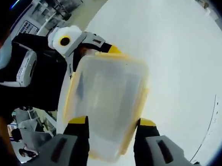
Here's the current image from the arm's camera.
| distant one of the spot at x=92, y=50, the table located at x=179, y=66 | The spot at x=92, y=50 |
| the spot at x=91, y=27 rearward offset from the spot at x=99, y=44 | 12.5 cm |
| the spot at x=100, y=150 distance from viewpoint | 17.5 cm |
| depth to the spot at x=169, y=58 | 16.8 cm |
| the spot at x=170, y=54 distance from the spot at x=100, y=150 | 34.4 cm |
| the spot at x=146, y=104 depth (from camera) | 16.9 cm |
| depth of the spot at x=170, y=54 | 16.9 cm |
